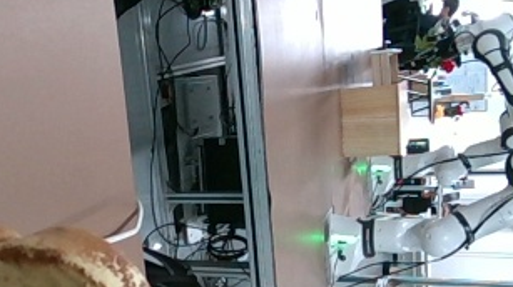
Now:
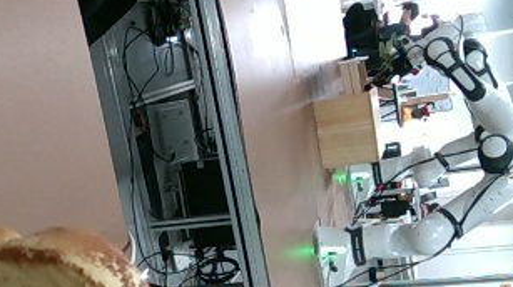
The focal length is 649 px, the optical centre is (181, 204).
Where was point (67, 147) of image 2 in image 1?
[85, 112]
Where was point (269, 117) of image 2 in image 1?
[292, 101]
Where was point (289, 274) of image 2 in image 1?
[296, 258]
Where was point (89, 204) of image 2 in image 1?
[101, 169]
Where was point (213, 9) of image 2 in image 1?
out of view
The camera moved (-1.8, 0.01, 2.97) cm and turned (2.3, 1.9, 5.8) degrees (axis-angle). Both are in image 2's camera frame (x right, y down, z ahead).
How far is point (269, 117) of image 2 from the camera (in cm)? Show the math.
Match in image 1: (292, 101)
Lens distortion: small
With the camera's turn undone = (292, 101) rotated by (-2.3, -1.9, -5.8) degrees = (260, 118)
Shift in x = 260 - 269 = -9 px, too small to triangulate
Depth by eye ~ 171.6 cm
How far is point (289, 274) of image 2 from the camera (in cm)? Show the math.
Match in image 1: (296, 258)
Lens distortion: small
With the camera's turn undone = (296, 258) rotated by (-2.3, -1.9, -5.8) degrees = (281, 273)
Shift in x = 281 - 289 = -8 px, too small to triangulate
Depth by eye ~ 171.4 cm
